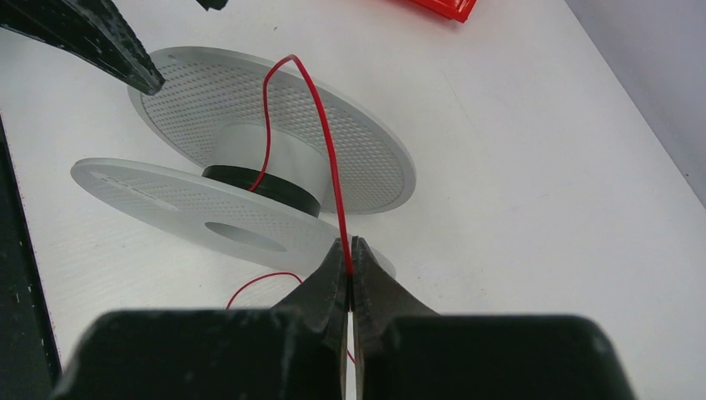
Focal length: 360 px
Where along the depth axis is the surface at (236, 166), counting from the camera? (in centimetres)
20.9
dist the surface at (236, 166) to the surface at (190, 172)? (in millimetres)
161
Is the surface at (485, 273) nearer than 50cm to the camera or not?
Yes
